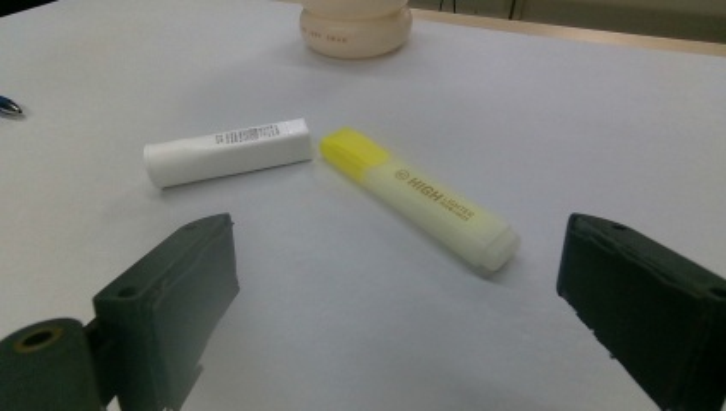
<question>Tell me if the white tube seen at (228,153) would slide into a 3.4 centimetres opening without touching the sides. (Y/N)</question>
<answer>Y</answer>
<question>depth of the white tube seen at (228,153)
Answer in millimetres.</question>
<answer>201 millimetres from the camera.</answer>
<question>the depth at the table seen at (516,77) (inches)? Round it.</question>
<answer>11 inches.</answer>
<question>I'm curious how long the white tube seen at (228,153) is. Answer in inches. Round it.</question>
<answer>My estimate is 3 inches.</answer>
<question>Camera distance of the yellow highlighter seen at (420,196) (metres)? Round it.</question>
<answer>I'd estimate 0.18 metres.</answer>
